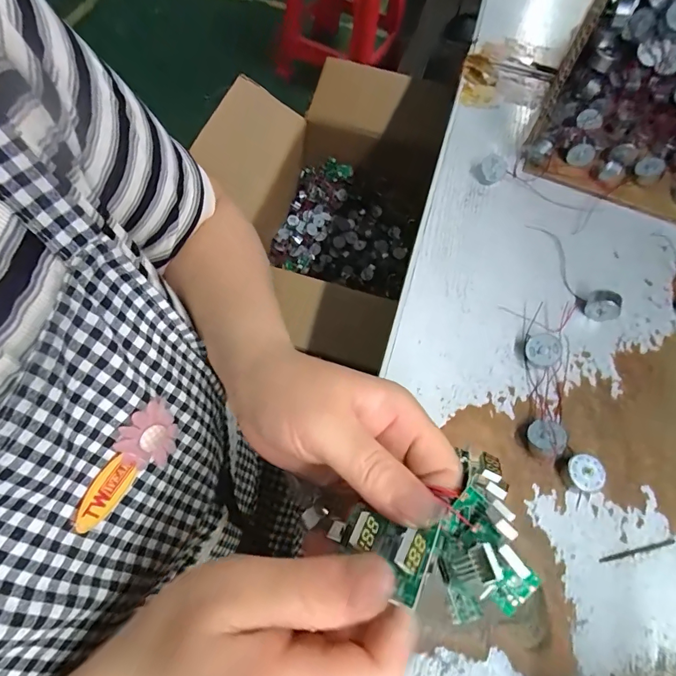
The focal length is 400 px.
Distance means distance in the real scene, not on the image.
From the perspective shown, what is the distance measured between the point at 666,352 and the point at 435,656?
280 millimetres

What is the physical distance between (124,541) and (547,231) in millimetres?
393

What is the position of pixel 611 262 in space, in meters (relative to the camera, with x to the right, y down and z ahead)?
(0.245, -0.068, 0.359)

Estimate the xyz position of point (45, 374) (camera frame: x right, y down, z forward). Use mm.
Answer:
(-122, 15, 167)

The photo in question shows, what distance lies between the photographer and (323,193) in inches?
32.20

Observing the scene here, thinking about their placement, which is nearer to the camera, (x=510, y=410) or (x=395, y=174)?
(x=510, y=410)

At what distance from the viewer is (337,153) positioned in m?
0.810

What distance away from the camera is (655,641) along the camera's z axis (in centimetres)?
22.9

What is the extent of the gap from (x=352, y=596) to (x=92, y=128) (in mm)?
240

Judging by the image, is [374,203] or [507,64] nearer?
[507,64]

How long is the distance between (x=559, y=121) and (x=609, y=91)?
56 mm

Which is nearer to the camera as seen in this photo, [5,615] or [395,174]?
[5,615]

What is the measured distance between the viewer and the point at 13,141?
16.1 centimetres

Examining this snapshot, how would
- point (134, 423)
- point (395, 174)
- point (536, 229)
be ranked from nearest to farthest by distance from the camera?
point (134, 423) → point (536, 229) → point (395, 174)

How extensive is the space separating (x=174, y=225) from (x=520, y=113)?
393 millimetres

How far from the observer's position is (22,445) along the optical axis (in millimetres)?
163

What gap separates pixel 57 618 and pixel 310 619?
0.131 meters

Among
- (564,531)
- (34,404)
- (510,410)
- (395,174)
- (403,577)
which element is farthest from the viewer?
(395,174)

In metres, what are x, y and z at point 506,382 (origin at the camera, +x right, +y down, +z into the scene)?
(0.125, 0.033, 0.298)

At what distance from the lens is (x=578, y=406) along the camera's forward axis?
0.292 metres

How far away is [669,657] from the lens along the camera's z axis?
226 mm

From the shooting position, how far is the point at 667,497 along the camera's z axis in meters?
0.264

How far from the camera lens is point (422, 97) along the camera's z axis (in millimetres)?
777
